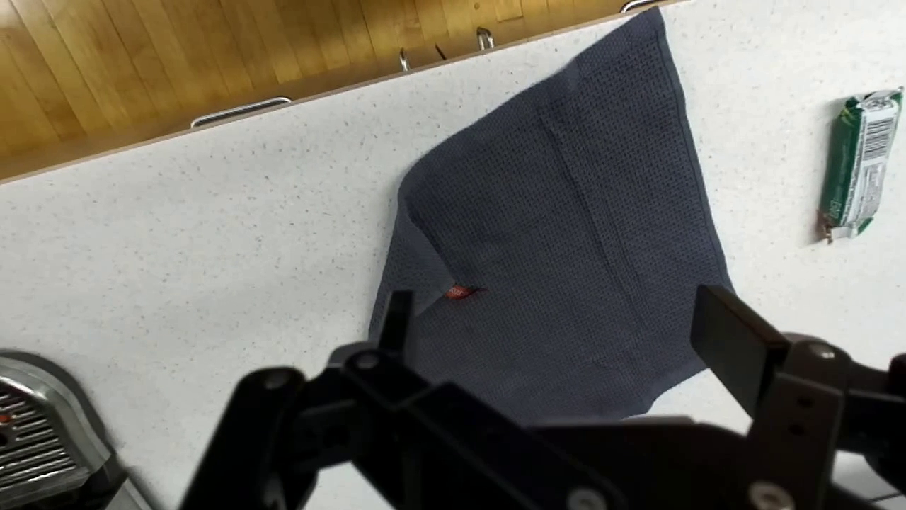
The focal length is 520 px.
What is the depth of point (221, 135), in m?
0.40
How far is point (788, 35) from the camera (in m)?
0.40
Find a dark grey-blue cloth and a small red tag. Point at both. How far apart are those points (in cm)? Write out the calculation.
Dark grey-blue cloth: pixel (555, 214), depth: about 44.5 cm
Small red tag: pixel (457, 292), depth: about 46.6 cm
Offset in the image plane: about 10.9 cm
Depth offset = 46.6 - 44.5 = 2.1 cm
Straight-line distance = sqrt(offset in the image plane^2 + depth offset^2) = sqrt(10.9^2 + 2.1^2) = 11.1 cm
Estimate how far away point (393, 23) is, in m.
1.16
